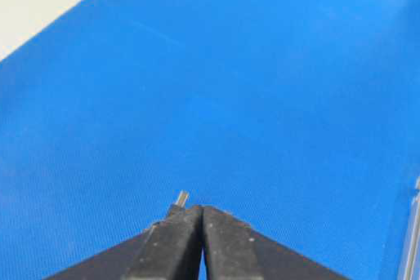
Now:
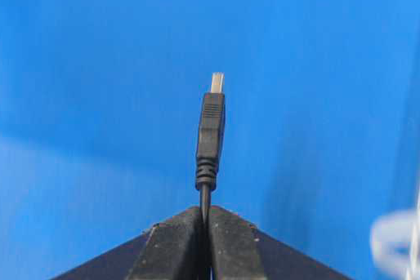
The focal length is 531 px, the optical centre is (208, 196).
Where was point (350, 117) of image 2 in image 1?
out of view
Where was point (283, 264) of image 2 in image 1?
on the gripper
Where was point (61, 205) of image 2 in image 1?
out of view
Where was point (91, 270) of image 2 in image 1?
on the gripper
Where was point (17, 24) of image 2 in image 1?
out of view
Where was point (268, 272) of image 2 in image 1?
on the gripper
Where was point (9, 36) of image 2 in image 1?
out of view
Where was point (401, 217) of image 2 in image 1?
out of view
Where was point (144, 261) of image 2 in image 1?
on the gripper
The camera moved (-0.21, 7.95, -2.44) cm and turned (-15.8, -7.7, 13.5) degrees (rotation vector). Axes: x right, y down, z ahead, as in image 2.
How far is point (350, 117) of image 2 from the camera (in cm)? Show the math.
Match in image 1: out of view, so can't triangulate
Depth by eye ≈ 23.6 cm
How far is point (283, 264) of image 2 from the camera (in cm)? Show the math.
Match in image 1: it moves with the camera, so can't triangulate
Depth by eye ≈ 9.2 cm
